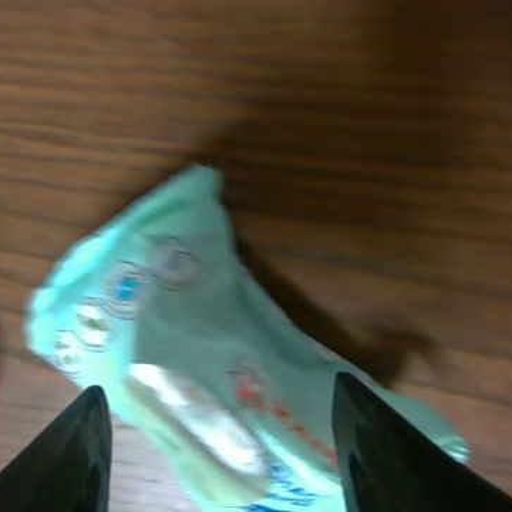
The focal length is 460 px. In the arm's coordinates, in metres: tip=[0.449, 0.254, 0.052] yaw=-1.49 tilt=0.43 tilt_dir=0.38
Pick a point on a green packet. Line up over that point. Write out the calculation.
Green packet: pixel (161, 326)
Going straight down, the gripper lands at: (217, 398)
Error right in the image ≈ -0.014 m
Error up in the image ≈ 0.017 m
Image right, in the arm's axes = (cos(yaw), sin(yaw)) = (cos(-1.49), sin(-1.49)) = (0.081, -0.997)
Image up, in the arm's axes = (-sin(yaw), cos(yaw)) = (0.997, 0.081)
Move = error right × image right + error up × image up = -0.014 × (0.081, -0.997) + 0.017 × (0.997, 0.081) = (0.016, 0.015) m
Goal = tip + move = (0.449, 0.254) + (0.016, 0.015) = (0.465, 0.269) m
Distance to move = √(0.016² + 0.015²) = 0.022 m
Already lined up (within 0.02 m)? 0.022 ≥ 0.02, so no
